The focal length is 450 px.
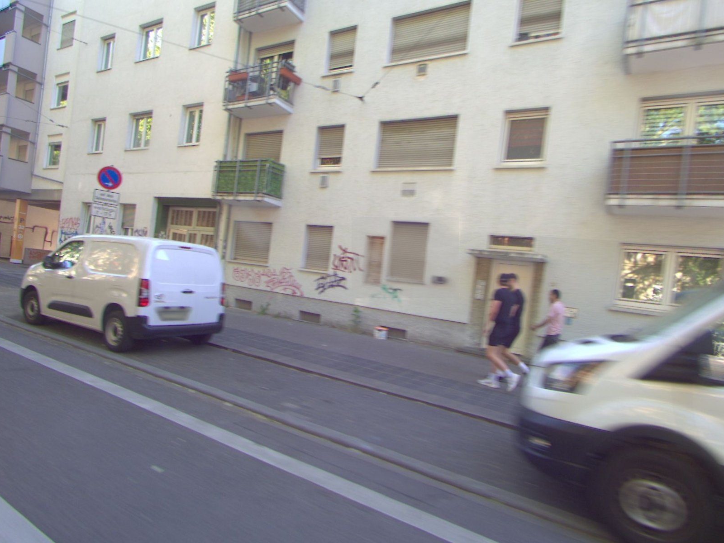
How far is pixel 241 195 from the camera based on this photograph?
13.2 meters

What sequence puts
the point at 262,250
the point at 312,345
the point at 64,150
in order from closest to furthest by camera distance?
the point at 312,345
the point at 262,250
the point at 64,150

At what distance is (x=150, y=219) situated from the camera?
53.9 feet

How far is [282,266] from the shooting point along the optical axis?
13.2 metres

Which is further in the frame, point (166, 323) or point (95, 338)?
point (95, 338)

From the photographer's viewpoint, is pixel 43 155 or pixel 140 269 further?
pixel 43 155

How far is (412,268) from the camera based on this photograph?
37.1ft

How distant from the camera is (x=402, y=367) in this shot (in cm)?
808

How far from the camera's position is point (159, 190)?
16.2 meters

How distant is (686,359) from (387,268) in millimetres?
8793

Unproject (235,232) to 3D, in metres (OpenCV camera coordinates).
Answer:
(-4.15, -1.21, 14.53)

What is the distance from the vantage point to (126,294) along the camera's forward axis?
6775mm

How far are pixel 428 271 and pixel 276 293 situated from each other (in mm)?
4816

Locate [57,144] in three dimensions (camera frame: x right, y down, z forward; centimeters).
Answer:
(-1441, -577, 2094)

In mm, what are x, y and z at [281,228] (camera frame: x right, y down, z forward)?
(-2414, -1227, 13374)

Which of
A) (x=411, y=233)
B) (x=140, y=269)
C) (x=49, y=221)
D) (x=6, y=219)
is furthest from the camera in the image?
(x=49, y=221)

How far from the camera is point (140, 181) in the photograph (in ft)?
55.4

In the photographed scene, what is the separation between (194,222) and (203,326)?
9515 mm

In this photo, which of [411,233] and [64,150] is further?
[64,150]

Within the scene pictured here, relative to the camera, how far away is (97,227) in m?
18.2

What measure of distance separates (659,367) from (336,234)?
9813mm

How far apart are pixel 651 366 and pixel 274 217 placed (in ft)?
38.1

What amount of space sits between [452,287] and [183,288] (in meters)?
6.08
